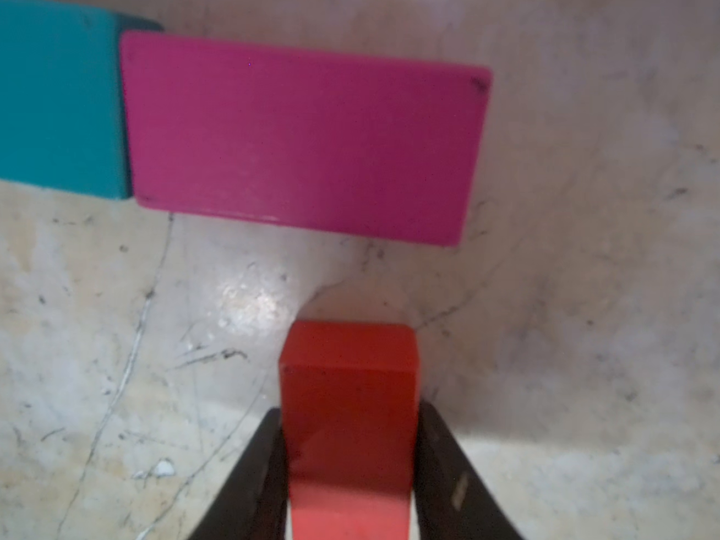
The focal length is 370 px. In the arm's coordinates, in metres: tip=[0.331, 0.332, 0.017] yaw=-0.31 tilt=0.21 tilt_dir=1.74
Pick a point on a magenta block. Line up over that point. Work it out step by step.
Magenta block: at (306, 136)
Spot straight below the gripper: (345, 439)
Offset right in the picture ≈ -0.005 m
Offset up in the picture ≈ 0.072 m
Picture right, in the arm's axes = (cos(yaw), sin(yaw)) = (cos(-0.31), sin(-0.31)) = (0.952, -0.305)
Picture up, in the arm's axes = (-sin(yaw), cos(yaw)) = (0.305, 0.952)
Move = offset right * picture right + offset up * picture up = -0.005 * (0.952, -0.305) + 0.072 * (0.305, 0.952) = (0.017, 0.070) m
Target = tip + move = (0.331, 0.332) + (0.017, 0.070) = (0.348, 0.402) m
Length of the move = sqrt(0.017^2 + 0.070^2) = 0.072 m
Lined up before moving (within 0.02 m)? 0.072 >= 0.02, so no
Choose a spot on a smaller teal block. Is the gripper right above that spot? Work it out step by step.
Smaller teal block: at (43, 91)
Spot straight below the gripper: (345, 439)
Offset right in the picture ≈ -0.053 m
Offset up in the picture ≈ 0.078 m
Picture right, in the arm's axes = (cos(yaw), sin(yaw)) = (cos(-0.31), sin(-0.31)) = (0.952, -0.305)
Picture up, in the arm's axes = (-sin(yaw), cos(yaw)) = (0.305, 0.952)
Move = offset right * picture right + offset up * picture up = -0.053 * (0.952, -0.305) + 0.078 * (0.305, 0.952) = (-0.027, 0.090) m
Target = tip + move = (0.331, 0.332) + (-0.027, 0.090) = (0.304, 0.422) m
Length of the move = sqrt((-0.027)^2 + 0.090^2) = 0.094 m
Lined up (within 0.02 m)? 0.094 >= 0.02, so no
